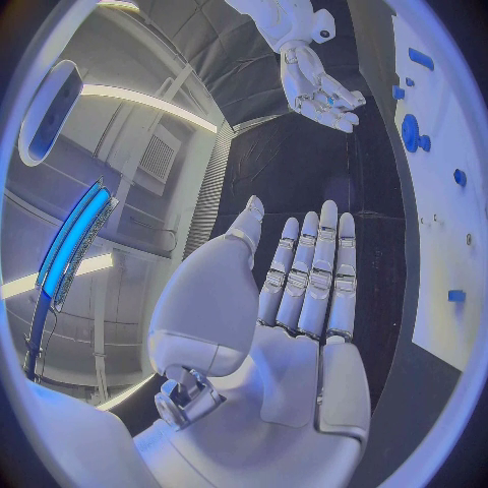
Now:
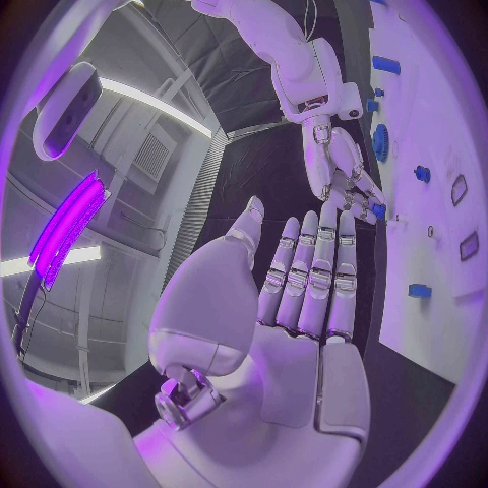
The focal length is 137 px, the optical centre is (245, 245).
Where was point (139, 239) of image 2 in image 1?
[150, 241]
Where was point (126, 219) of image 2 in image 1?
[136, 223]
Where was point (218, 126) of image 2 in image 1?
[222, 120]
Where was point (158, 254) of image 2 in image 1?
[169, 255]
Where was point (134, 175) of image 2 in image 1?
[141, 178]
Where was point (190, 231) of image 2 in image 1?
[201, 229]
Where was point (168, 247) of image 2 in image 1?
[179, 247]
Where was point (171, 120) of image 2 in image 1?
[174, 119]
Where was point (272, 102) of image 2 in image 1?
[278, 90]
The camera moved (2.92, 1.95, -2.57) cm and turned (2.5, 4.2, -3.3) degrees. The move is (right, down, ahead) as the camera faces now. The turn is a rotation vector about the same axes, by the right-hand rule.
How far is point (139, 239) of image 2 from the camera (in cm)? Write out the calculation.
In image 1: (150, 241)
Lens distortion: too large to triangulate
Depth by eye ≈ 165.7 cm
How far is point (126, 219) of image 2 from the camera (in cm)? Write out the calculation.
In image 1: (136, 223)
Lens distortion: too large to triangulate
Depth by eye ≈ 147.7 cm
